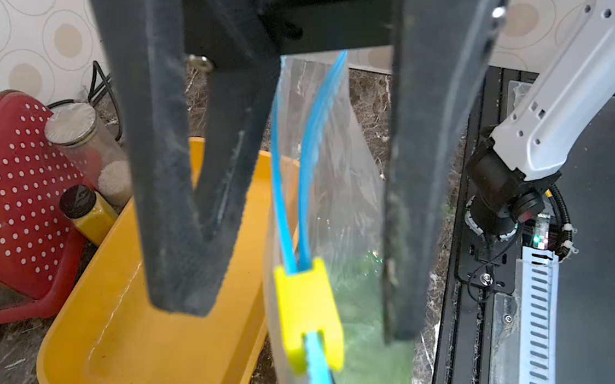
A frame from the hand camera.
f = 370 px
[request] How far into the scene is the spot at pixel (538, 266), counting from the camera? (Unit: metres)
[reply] 0.492 m.
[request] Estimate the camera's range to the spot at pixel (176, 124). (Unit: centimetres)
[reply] 6.5 cm.
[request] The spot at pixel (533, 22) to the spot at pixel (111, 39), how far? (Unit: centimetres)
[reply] 73.6 cm.
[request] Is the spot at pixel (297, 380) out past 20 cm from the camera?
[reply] No.
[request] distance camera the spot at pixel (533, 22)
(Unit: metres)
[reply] 0.618 m.
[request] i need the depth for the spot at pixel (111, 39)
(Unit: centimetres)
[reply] 6.3 cm.
